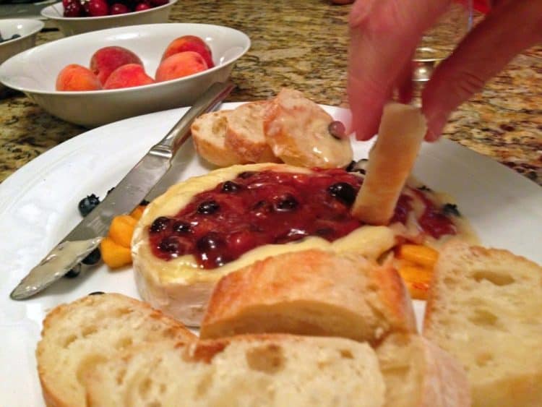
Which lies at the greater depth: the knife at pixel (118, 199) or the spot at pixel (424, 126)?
The knife at pixel (118, 199)
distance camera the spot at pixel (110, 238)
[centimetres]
Roughly 42.5 centimetres
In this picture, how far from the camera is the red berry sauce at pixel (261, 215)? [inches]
Roughly 16.2 inches
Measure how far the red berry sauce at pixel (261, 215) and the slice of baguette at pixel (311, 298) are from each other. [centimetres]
Roughly 9.8 centimetres
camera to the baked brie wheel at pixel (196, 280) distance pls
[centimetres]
Roughly 38.6 centimetres
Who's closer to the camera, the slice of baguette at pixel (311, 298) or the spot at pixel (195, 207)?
The slice of baguette at pixel (311, 298)
